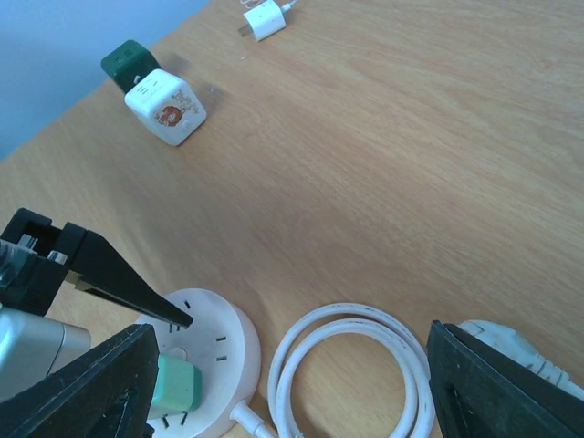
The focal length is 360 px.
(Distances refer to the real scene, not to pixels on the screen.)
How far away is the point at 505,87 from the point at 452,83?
0.045m

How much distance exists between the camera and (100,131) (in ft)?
1.565

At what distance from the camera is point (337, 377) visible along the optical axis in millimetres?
232

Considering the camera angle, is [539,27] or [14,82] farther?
[14,82]

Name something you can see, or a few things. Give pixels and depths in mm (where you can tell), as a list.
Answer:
- coiled white cord [356,374]
- socket [220,360]: 232 mm
- plug [175,384]: 198 mm

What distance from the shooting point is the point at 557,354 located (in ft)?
0.664

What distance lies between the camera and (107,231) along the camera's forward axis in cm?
37.2

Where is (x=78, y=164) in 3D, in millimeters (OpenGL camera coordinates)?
(-269, 66, -454)

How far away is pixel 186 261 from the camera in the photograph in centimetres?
31.9

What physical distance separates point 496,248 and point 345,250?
10.4 centimetres

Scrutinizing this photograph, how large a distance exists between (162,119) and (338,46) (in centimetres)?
21.5

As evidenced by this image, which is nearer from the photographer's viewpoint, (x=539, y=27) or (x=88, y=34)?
(x=539, y=27)

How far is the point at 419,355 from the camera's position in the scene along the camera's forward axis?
0.727 feet

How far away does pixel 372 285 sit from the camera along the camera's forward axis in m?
0.257

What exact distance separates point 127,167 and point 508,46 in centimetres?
41.8

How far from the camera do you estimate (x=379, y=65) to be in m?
0.375

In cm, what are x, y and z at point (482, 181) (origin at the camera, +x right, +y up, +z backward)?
(14.7, 2.7, -27.2)

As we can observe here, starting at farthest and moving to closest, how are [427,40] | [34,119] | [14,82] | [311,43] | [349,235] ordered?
[34,119]
[14,82]
[311,43]
[427,40]
[349,235]
